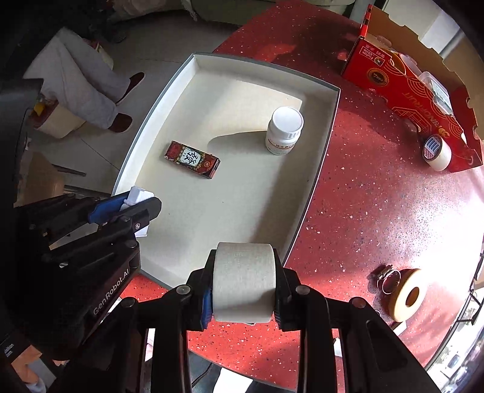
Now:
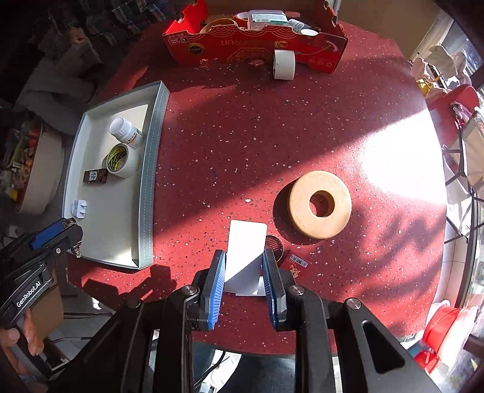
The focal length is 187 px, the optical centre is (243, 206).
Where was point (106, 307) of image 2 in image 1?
hidden
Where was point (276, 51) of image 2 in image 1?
[442, 140]
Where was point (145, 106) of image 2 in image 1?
[298, 101]
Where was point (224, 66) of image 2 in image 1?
[387, 112]
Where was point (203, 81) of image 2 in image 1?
[368, 116]
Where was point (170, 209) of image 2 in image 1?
[303, 258]
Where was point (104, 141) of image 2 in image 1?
[217, 111]
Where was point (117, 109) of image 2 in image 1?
[248, 77]
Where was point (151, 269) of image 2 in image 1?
hidden
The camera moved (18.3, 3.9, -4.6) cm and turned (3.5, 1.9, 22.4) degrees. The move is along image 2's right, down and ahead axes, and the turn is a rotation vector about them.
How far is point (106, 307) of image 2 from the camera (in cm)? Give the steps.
Match in image 1: hidden, so can't triangulate
Estimated depth ≈ 23.3 cm
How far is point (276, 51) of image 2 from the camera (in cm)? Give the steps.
Match in image 1: (442, 140)
Lens distortion: too large to triangulate
Estimated depth ≈ 20.0 cm
